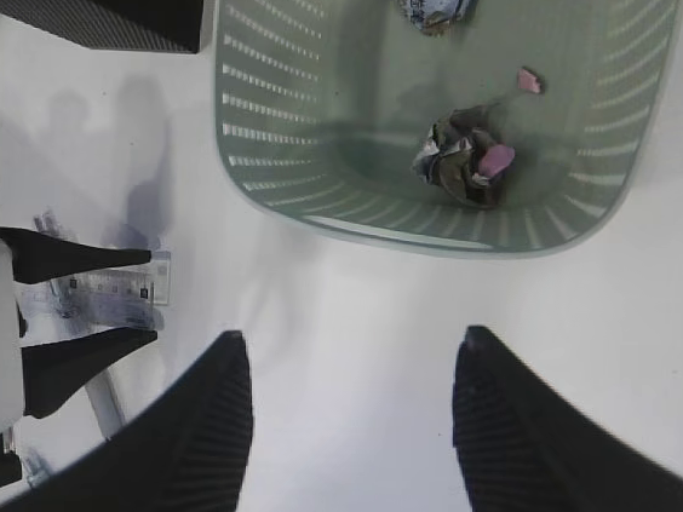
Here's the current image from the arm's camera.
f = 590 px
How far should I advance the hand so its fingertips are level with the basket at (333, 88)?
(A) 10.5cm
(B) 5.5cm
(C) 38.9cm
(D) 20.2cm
(D)
